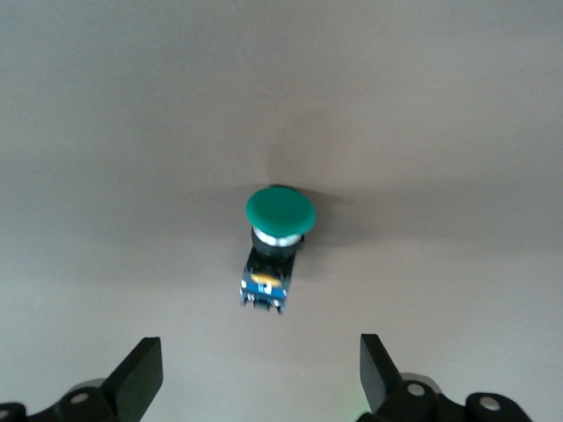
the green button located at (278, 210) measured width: 0.038 m
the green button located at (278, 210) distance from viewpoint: 0.189 m
